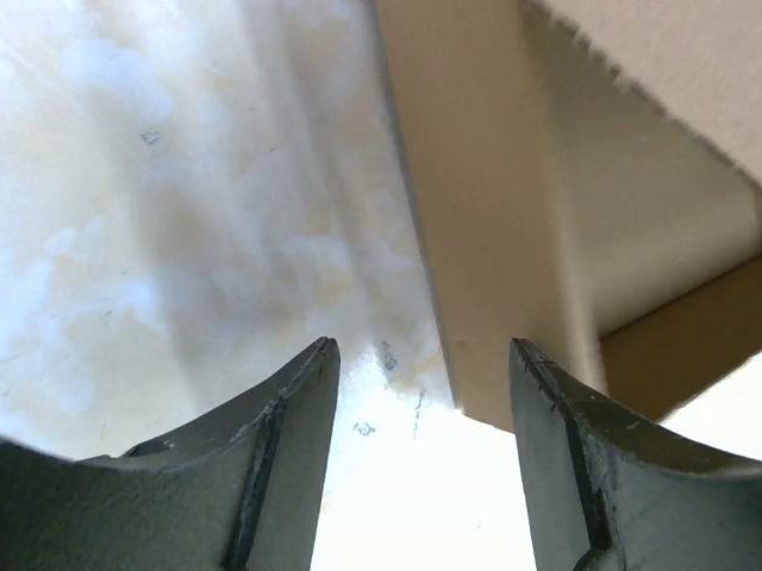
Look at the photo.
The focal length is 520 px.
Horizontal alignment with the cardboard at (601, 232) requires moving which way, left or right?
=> That's right.
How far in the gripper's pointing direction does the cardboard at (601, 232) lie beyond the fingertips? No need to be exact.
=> Roughly 84 mm.
